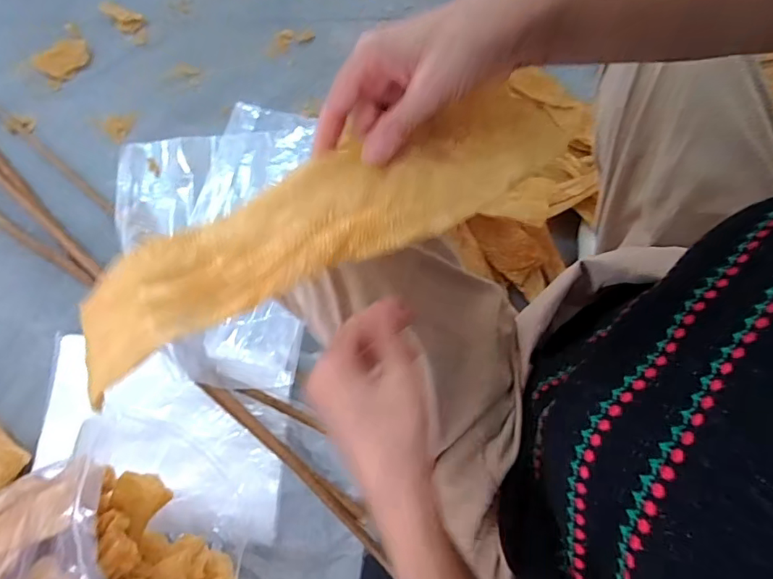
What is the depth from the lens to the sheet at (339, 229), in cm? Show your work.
Edges: (84, 339), (542, 109)
True size across the line of sight ≈ 31.3 cm
Size in the image = √((542 - 84)² + (339 - 109)²) = 513 px
Focal length ≈ 520 px
Distance from the camera = focal length × true size / size in the image = 520 × 31.3 / 513 = 31.7 cm
